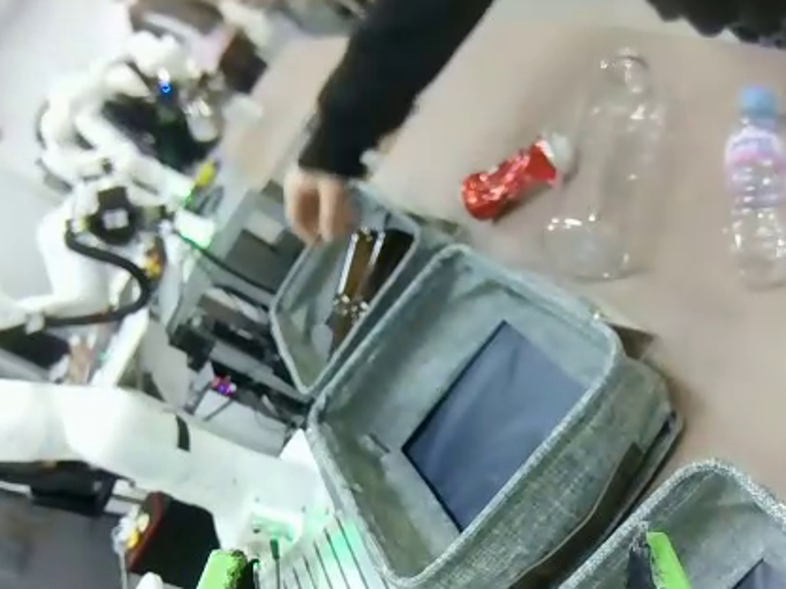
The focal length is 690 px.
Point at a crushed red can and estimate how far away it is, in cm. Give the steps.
Location: (492, 191)
Edges: (465, 206), (571, 152)
Size in pixels = √((571 − 465)² + (206 − 152)²) = 119 px
Real size ≈ 12.9 cm
Depth = focal length × real size ÷ size in pixels = 690 × 12.9 ÷ 119 = 74.8 cm
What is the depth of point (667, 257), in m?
0.531
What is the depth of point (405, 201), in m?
0.938
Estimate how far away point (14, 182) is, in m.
4.511
